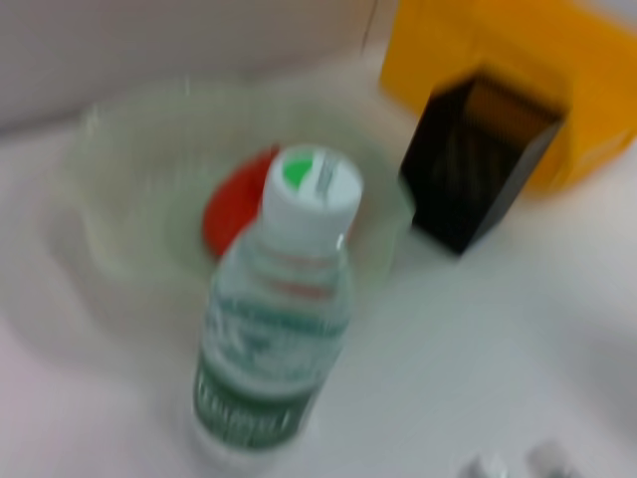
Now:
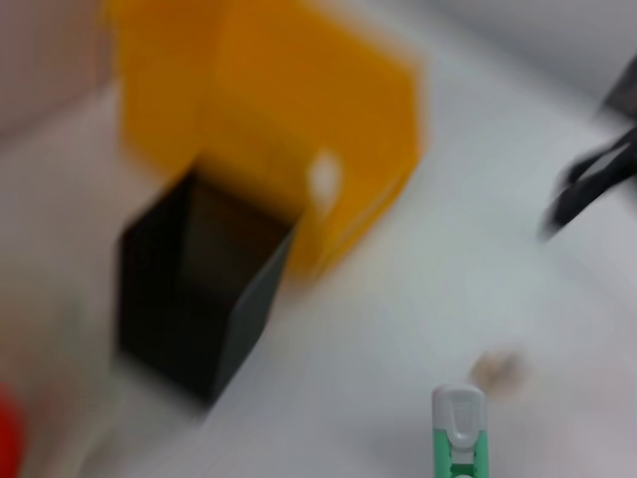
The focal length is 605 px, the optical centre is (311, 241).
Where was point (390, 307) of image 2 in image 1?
[586, 254]
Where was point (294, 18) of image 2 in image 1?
[522, 19]
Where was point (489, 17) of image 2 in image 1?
out of view
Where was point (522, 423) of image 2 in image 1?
out of view
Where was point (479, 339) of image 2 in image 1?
out of view
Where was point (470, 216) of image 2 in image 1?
out of view
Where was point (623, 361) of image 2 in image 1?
out of view
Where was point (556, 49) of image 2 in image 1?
out of view
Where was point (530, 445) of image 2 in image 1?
out of view
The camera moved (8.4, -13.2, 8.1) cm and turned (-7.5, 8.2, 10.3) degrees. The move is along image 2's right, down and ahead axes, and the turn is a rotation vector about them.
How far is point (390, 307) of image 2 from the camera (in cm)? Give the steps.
Same point in image 1: (586, 254)
Lens distortion: small
With the camera's turn undone = (586, 254) rotated by (7.5, -8.2, -10.3) degrees = (481, 136)
Parallax in y = 136 - 307 = -171 px
Pixels from centre = 136 - 241 = -105 px
Depth = (focal length * move down - pixels from centre * move ahead) / parallax = (605 * (-13.2) - (-105) * 8.1) / (-171) = (-7986 - (-850.5)) / (-171) = -7135.5 / (-171) = 41.7 cm
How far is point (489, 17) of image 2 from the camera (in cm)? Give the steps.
Same point in image 1: out of view, so can't triangulate
Depth ~ 65.9 cm
